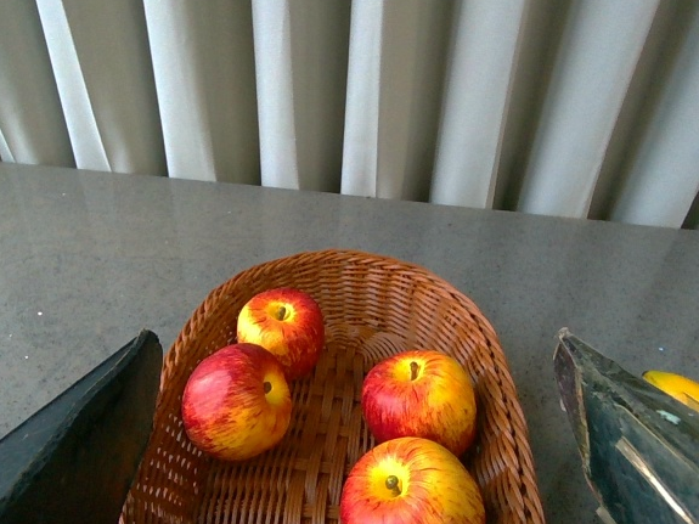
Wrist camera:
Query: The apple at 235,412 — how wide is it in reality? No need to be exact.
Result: 0.07 meters
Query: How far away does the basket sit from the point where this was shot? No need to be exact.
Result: 0.44 meters
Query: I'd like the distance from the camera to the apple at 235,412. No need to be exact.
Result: 0.29 meters
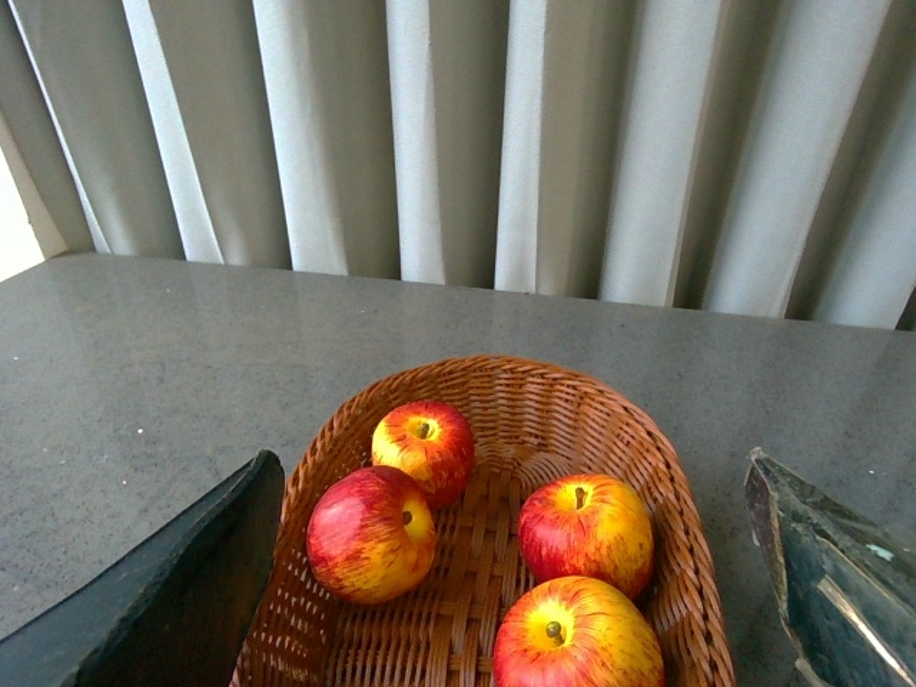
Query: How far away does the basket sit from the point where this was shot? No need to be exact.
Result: 0.44 meters
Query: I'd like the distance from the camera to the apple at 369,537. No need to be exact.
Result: 0.29 meters
